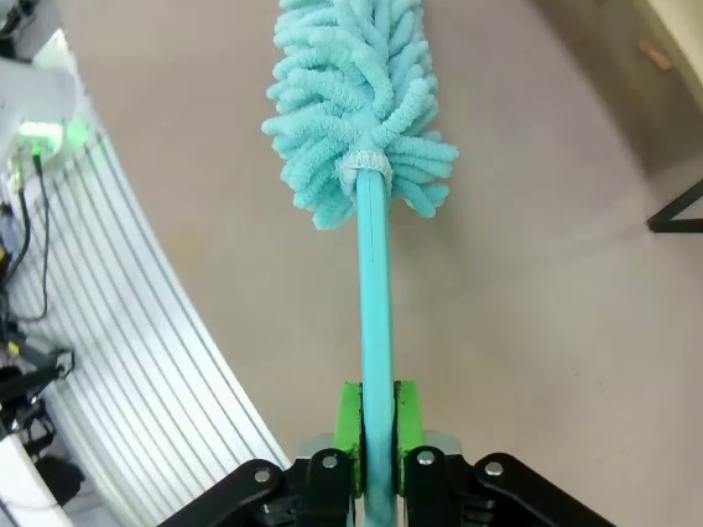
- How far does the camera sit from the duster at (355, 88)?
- roughly 145mm
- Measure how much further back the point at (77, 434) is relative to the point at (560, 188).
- roughly 303mm
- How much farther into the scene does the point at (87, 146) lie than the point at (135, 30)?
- roughly 181mm
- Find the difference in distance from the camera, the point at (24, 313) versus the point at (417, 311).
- roughly 275mm
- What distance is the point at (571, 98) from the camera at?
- roughly 328mm
